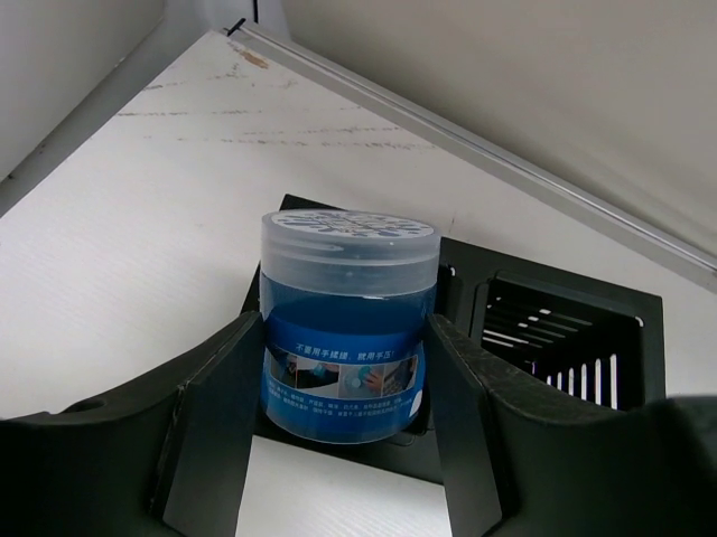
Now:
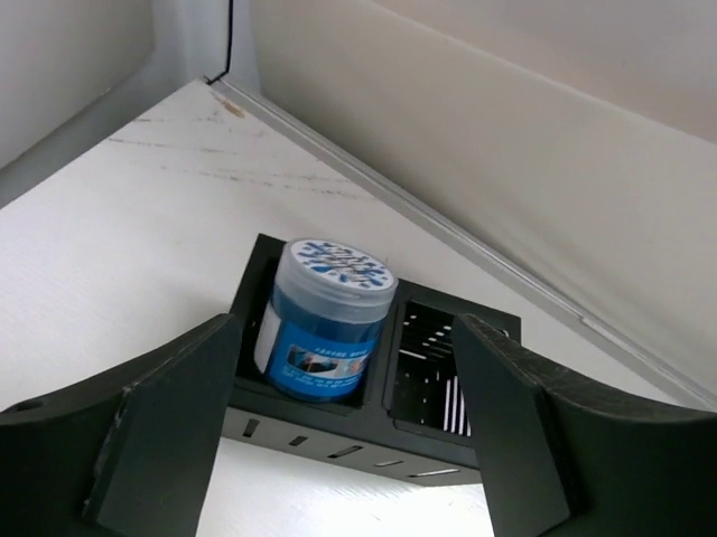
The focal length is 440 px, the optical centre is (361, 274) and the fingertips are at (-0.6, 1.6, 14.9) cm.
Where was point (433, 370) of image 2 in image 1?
[527, 362]
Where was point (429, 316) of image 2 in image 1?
[520, 297]
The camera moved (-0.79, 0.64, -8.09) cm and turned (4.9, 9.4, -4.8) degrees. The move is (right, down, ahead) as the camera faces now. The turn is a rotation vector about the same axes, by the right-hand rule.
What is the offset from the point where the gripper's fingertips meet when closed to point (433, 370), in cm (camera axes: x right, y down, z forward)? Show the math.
Same point in image 1: (527, 362)
Lens distortion: small
Corrected for the turn = (527, 362) rotated by (-4.9, -9.4, 4.8) degrees = (442, 407)
Parallax in y = 407 - 370 = 37 px
Pixels from centre = 407 - 274 = 133 px
Depth = (focal length * move down - pixels from centre * move ahead) / parallax = (440 * 0.64 - 133 * (-8.09)) / 37 = (281.6 - (-1075.97)) / 37 = 1357.57 / 37 = 36.7 cm
Right of the camera = (x - centre x) * depth / focal length = (433 - 361) * 36.7 / 440 = 6.0 cm
Down from the camera = (y - centre y) * depth / focal length = (370 - 274) * 36.7 / 440 = 8.0 cm
From the fingertips = (right, down, depth) - fingertips = (6.0, 8.0, 36.7) - (-0.6, 1.6, 14.9) = (6.6, 6.4, 21.8) cm
Between the fingers? no
